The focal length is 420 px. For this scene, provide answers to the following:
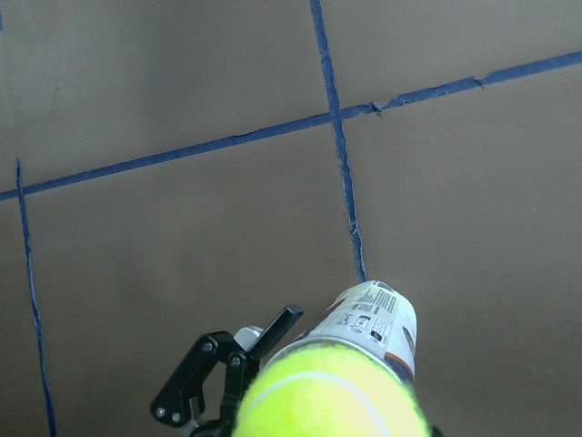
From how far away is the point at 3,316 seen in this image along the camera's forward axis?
53.1cm

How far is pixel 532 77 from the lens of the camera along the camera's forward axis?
0.358m

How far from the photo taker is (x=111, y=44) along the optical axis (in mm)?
482

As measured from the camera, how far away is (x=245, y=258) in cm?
43.6

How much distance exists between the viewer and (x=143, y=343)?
1.547 ft

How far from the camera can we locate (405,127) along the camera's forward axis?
1.274 ft

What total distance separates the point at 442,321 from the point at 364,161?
0.163 m

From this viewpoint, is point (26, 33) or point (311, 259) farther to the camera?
point (26, 33)

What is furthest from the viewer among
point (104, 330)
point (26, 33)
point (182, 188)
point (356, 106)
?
point (26, 33)

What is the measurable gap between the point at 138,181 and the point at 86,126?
0.320 feet

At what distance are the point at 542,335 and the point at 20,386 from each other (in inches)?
23.14

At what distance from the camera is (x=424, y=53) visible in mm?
383

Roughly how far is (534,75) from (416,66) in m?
0.099

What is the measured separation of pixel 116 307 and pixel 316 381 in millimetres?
406

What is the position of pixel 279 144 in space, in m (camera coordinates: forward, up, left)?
(0.424, 0.073, 0.013)

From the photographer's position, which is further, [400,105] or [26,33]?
[26,33]

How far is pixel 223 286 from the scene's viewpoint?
443 millimetres

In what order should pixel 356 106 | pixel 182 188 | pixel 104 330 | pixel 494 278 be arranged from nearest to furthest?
1. pixel 494 278
2. pixel 356 106
3. pixel 182 188
4. pixel 104 330

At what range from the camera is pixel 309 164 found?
41.5 centimetres

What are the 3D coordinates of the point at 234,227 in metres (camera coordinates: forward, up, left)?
(0.439, -0.010, 0.061)

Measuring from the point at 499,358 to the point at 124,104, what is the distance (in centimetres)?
46.2

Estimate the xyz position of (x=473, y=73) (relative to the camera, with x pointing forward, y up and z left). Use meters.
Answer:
(0.371, 0.127, -0.160)

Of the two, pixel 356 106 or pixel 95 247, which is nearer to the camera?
pixel 356 106
